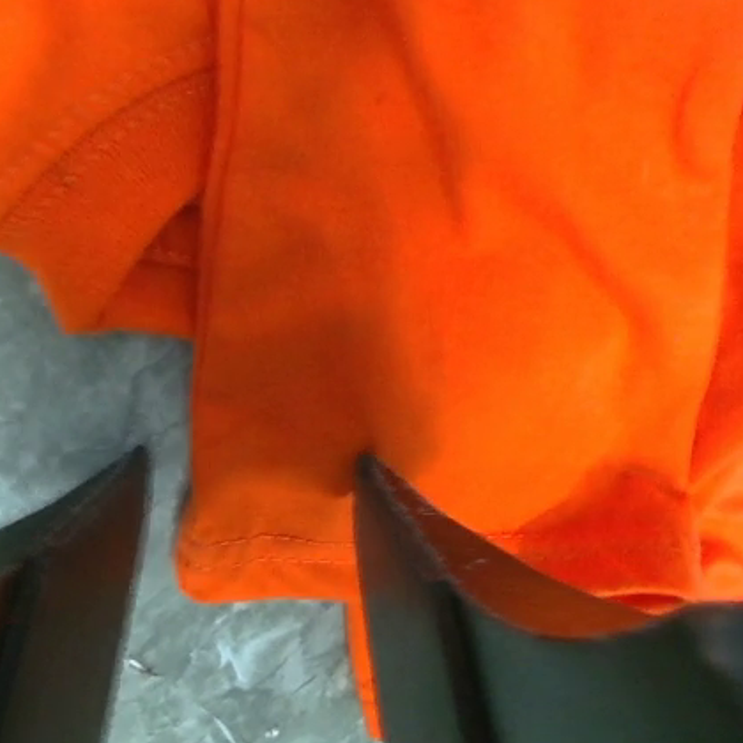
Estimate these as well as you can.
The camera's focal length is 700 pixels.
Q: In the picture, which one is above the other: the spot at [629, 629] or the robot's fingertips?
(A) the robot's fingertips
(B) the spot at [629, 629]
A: A
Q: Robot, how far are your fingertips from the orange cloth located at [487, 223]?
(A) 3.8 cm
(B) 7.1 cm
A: B
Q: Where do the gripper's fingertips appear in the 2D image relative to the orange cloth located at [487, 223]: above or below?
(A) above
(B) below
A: B
